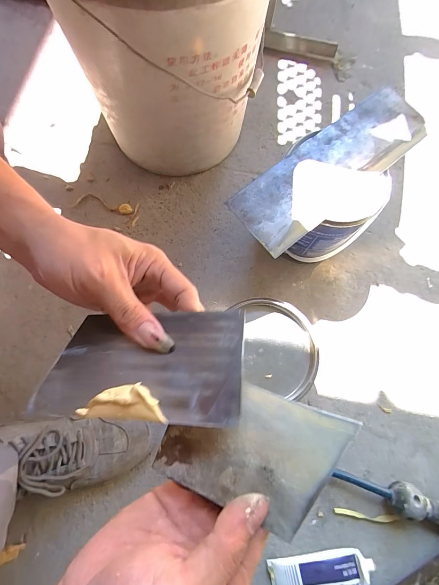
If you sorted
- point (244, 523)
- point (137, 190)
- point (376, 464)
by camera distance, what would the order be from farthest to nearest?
1. point (137, 190)
2. point (376, 464)
3. point (244, 523)

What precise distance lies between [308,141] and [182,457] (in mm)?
422

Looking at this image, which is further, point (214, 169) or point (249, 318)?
point (214, 169)

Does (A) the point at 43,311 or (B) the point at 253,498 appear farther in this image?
(A) the point at 43,311

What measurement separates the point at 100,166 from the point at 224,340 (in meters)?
0.52

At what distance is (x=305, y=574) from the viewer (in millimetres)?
415

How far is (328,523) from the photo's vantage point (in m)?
0.44

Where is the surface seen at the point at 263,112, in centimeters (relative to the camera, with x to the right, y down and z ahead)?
(9.1, -37.7, 62.7)

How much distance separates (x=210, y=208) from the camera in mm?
564

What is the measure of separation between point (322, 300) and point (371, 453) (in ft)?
0.83

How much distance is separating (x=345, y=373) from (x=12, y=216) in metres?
0.50

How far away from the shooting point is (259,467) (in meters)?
0.18

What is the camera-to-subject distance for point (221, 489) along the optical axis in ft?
0.61

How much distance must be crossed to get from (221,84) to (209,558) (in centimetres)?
48.9

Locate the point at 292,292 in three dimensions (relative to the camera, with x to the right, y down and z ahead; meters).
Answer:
(0.129, 0.000, 0.532)

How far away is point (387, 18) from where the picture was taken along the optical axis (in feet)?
2.36

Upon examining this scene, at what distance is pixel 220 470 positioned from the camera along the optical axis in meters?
0.19

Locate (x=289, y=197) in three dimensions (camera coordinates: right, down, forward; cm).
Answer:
(9.3, -12.7, 39.8)

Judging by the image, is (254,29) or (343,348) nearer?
(254,29)

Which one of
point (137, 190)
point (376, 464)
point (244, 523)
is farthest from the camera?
point (137, 190)

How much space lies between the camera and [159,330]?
205mm

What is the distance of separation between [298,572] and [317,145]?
0.60 meters

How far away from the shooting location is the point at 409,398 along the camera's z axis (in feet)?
1.62
